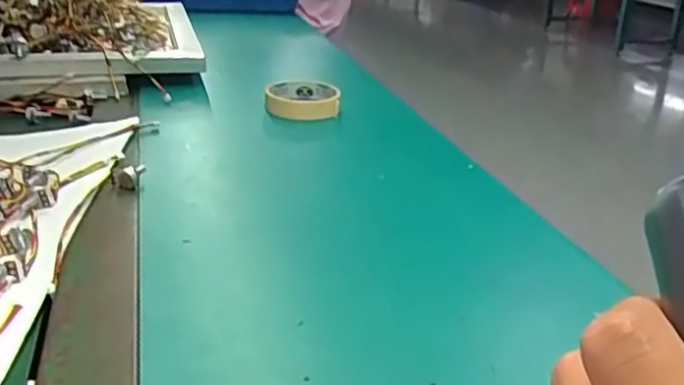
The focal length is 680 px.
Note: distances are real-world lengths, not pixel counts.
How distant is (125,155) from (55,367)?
0.987ft

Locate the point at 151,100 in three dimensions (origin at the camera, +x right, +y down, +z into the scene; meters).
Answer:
(-0.223, -0.108, 0.795)

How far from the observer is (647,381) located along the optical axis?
0.431 feet

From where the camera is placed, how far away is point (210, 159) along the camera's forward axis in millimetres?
632

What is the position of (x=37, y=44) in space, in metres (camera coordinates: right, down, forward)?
(-0.381, -0.185, 0.850)

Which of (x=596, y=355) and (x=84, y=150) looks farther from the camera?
(x=84, y=150)

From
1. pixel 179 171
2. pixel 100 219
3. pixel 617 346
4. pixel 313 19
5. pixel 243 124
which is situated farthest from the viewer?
pixel 313 19

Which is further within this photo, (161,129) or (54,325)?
(161,129)

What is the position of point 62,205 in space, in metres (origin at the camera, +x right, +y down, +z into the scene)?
(-0.222, 0.011, 0.537)

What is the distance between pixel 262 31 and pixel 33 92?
671 millimetres

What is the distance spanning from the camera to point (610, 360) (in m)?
0.14

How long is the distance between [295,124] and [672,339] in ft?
2.03

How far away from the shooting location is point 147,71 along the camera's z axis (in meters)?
0.82

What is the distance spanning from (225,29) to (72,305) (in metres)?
1.04

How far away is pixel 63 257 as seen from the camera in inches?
17.62

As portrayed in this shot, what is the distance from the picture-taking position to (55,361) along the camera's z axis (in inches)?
13.86

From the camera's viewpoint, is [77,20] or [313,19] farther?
[313,19]

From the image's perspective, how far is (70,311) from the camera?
0.40 metres

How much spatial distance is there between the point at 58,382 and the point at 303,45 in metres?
0.95

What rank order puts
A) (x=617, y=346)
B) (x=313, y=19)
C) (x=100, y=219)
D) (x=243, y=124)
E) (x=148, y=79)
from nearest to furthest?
(x=617, y=346), (x=100, y=219), (x=243, y=124), (x=148, y=79), (x=313, y=19)

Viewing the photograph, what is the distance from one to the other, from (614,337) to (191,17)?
4.299 ft

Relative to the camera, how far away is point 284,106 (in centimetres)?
74.8

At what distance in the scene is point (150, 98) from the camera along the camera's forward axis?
79.8 cm
